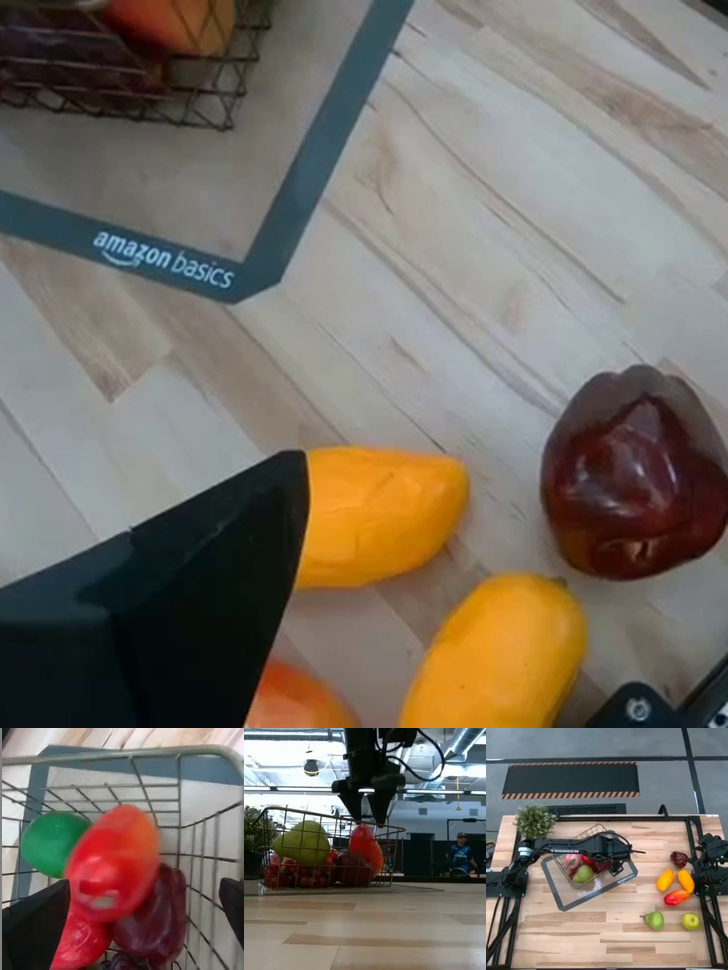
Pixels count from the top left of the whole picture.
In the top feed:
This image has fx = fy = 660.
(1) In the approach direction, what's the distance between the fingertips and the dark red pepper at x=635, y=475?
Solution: Approx. 11.2cm
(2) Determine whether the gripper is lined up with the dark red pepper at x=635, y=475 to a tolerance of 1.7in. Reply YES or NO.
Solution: NO
